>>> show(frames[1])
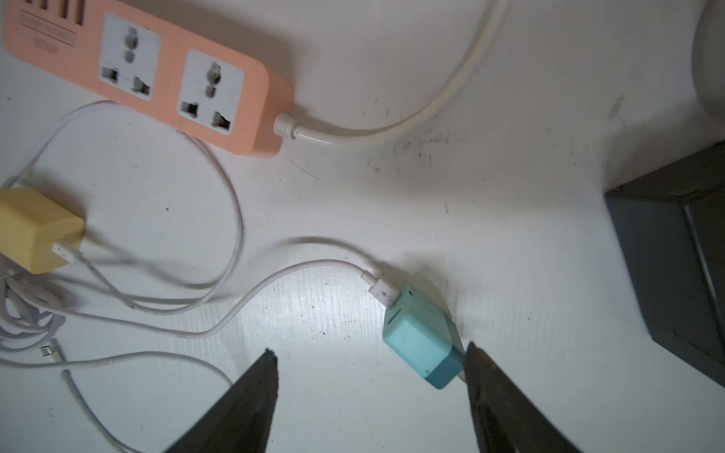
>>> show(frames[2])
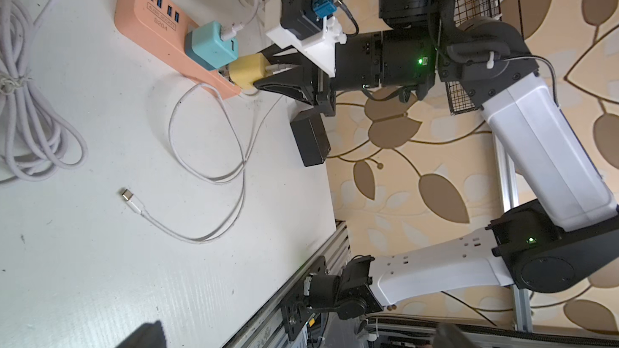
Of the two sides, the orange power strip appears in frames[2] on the left.
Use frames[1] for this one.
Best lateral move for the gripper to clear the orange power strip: right.
